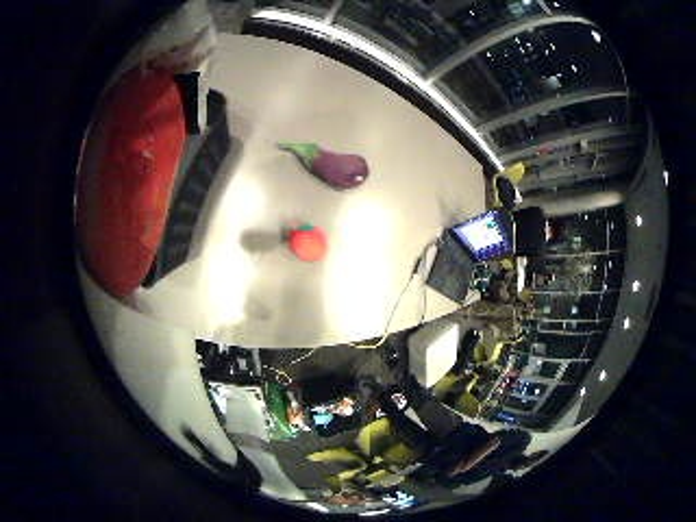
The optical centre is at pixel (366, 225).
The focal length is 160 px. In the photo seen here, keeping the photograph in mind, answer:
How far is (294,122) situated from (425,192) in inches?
20.20

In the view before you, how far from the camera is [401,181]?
560 millimetres

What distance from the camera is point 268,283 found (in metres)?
0.320

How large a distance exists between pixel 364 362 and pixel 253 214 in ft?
4.715

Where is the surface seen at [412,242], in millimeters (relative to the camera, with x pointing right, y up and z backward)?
(152, -84, -562)

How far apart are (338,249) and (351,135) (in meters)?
0.338

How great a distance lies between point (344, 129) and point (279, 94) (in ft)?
0.736

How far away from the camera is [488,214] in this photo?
1.776 feet

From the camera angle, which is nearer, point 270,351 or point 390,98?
point 390,98

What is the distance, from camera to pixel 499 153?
8.496 ft

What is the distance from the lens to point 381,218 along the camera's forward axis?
50.2 centimetres

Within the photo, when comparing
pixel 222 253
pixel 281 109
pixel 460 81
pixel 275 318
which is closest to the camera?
pixel 222 253

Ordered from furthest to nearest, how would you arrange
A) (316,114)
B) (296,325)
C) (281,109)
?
1. (316,114)
2. (281,109)
3. (296,325)

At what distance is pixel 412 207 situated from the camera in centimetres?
57.8

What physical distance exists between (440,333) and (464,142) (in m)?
2.773

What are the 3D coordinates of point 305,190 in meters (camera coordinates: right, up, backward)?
(-0.157, 0.070, -0.387)

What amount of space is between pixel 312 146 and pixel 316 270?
30.0cm

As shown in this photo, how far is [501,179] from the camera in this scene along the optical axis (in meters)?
1.714

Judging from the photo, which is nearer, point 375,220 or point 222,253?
point 222,253

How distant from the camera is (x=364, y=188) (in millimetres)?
478

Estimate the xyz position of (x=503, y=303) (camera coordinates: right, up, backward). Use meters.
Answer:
(1.229, -0.776, -1.107)

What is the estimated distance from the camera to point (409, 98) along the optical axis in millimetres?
1783

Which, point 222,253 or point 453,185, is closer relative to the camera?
point 222,253
